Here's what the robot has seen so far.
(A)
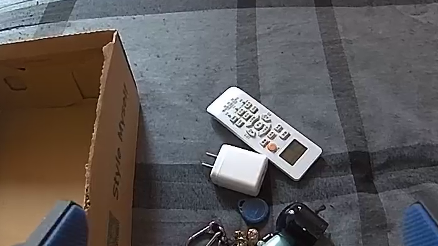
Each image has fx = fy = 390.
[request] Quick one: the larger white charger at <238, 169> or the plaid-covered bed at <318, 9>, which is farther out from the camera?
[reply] The more distant is the plaid-covered bed.
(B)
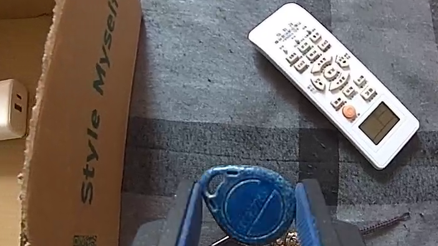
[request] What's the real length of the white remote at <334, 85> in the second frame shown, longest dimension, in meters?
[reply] Roughly 0.136 m.
